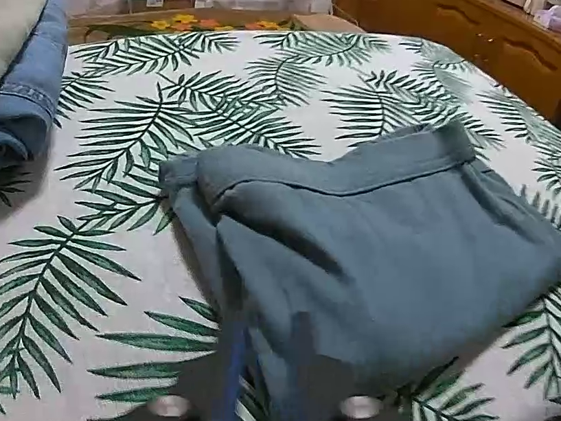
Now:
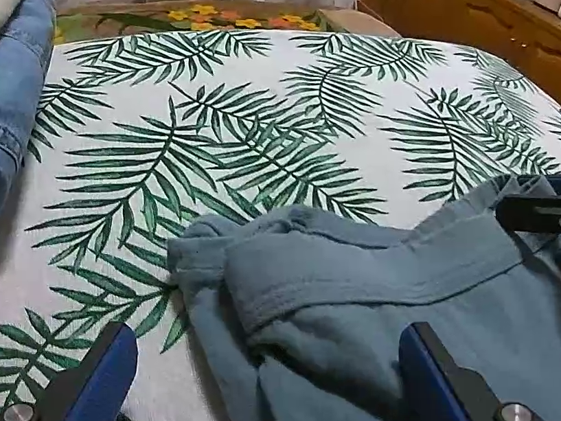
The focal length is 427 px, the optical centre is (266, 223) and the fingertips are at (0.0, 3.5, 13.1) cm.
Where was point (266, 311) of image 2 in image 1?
[222, 186]
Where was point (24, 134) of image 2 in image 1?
[55, 103]
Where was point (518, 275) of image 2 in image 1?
[420, 183]
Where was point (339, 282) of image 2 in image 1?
[272, 172]
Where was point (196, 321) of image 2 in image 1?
[178, 209]
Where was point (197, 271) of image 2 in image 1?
[178, 178]
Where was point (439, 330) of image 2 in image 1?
[346, 212]
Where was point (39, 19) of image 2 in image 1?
[57, 23]
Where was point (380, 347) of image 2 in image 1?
[298, 210]
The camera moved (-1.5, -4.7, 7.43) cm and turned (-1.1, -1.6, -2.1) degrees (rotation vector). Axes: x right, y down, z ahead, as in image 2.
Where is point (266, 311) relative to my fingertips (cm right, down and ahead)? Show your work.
Same point in image 1: (222, 186)
Lens distortion: small
Corrected for the turn = (222, 186) rotated by (1.1, 1.6, 2.1) degrees = (235, 176)
Parallax in y = 176 − 311 = -135 px
Pixels from centre = 176 − 223 = -47 px
Depth = (focal length × move down − pixels from centre × move ahead) / parallax = (427 × (-4.7) − (-47) × 7.43) / (-135) = (-2006.9 − (-349.21)) / (-135) = -1657.69 / (-135) = 12.3 cm
Right of the camera = (x − centre x) × depth / focal length = (266 − 266) × 12.3 / 427 = 0.0 cm
Down from the camera = (y − centre y) × depth / focal length = (311 − 223) × 12.3 / 427 = 2.5 cm
Offset = (right, down, depth) − fingertips = (0.0, 2.5, 12.3) − (0.0, 3.5, 13.1) = (0.0, -1.0, -0.8) cm
Is that point where the fingertips would close? maybe
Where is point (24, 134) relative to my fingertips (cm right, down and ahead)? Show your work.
Same point in image 1: (55, 103)
Lens distortion: significant, but it mostly cancels in the depth
Corrected for the turn = (55, 103) rotated by (1.1, 1.6, 2.1) degrees = (73, 88)
Parallax in x = 73 − 24 = 49 px
Pixels from centre = 73 − 266 = -193 px
Depth = (focal length × move right − pixels from centre × move ahead) / parallax = (427 × (-1.5) − (-193) × 7.43) / 49 = (-640.5 − (-1433.99)) / 49 = 793.49 / 49 = 16.2 cm
Right of the camera ≈ -10.6 cm
Down from the camera ≈ -3.8 cm
Offset = (right, down, depth) − fingertips = (-10.6, -3.8, 16.2) − (0.0, 3.5, 13.1) = (-10.6, -7.3, 3.1) cm
Is that point where the fingertips would close? no
